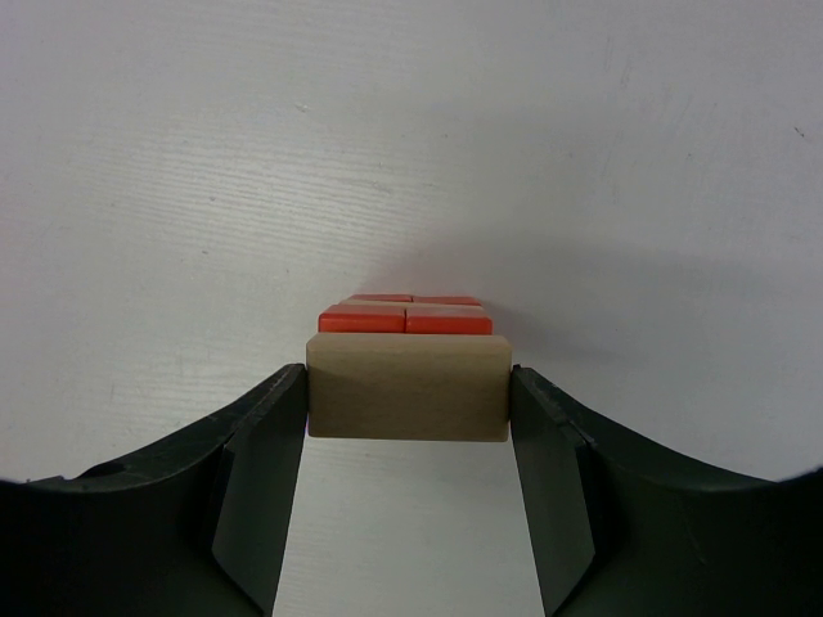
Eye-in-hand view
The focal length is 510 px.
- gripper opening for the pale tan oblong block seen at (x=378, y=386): 30 millimeters.
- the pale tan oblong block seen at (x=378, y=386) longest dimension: 56 millimeters.
